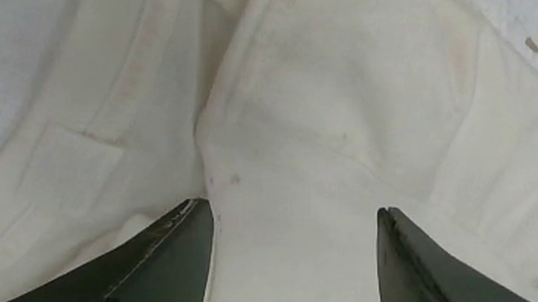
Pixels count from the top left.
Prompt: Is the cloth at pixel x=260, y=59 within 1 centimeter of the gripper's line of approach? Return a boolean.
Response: false

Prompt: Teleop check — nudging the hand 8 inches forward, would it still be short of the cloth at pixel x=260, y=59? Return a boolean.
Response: false

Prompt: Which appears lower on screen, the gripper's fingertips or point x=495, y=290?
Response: point x=495, y=290

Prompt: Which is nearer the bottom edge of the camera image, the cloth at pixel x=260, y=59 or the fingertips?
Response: the fingertips

